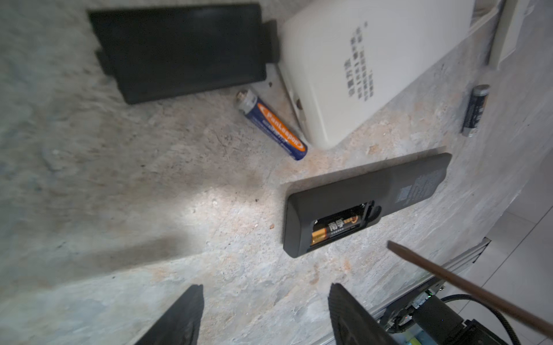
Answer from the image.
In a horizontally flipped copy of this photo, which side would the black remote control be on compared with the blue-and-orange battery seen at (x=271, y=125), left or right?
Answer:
left
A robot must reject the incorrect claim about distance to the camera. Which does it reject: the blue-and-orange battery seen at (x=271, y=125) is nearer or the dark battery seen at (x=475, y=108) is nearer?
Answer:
the dark battery is nearer
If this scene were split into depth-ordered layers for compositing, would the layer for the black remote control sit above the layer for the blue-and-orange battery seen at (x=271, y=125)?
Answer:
no
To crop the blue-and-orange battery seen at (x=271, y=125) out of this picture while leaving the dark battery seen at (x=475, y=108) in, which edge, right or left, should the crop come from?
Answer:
left
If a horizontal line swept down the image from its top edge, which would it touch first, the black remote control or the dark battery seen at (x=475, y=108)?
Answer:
the dark battery
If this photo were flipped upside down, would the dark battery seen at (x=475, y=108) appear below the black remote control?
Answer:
yes
